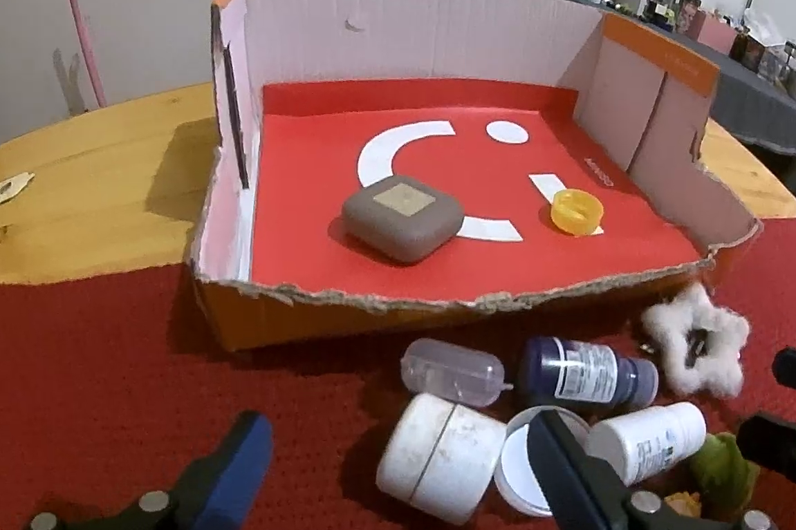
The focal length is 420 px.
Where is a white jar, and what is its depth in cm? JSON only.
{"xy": [440, 466], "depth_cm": 11.0}
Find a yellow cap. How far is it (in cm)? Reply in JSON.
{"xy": [577, 212], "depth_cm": 22.7}
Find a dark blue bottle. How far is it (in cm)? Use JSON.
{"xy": [586, 376], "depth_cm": 14.1}
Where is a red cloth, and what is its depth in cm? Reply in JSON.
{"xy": [88, 380], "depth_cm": 14.6}
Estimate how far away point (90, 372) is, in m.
0.148
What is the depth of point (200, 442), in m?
0.138
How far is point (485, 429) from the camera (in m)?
0.117
